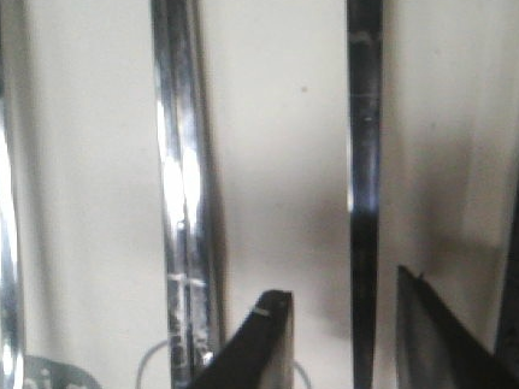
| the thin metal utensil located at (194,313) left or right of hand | Left |
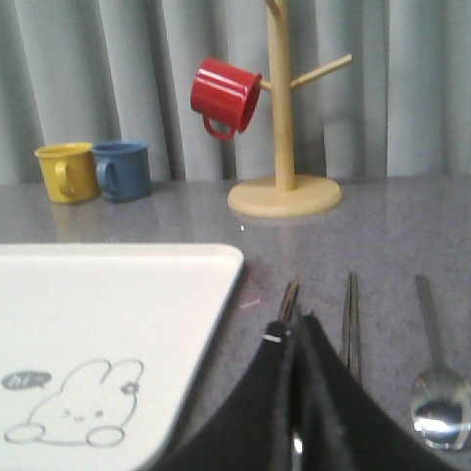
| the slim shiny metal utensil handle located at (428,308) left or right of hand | Right |
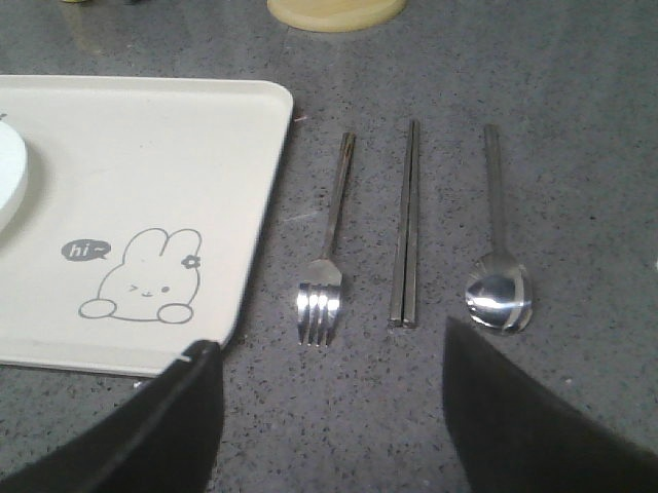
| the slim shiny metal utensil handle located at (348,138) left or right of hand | Right |
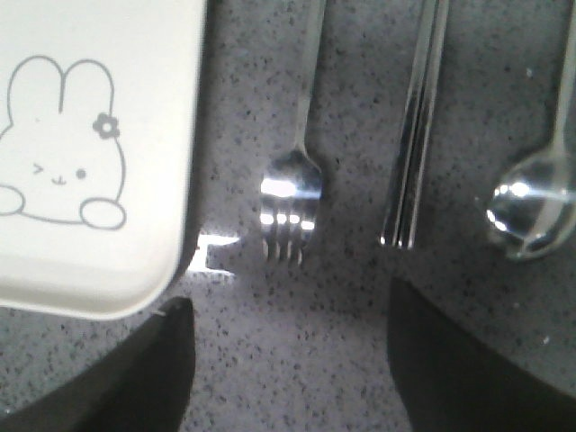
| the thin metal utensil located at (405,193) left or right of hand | Right |
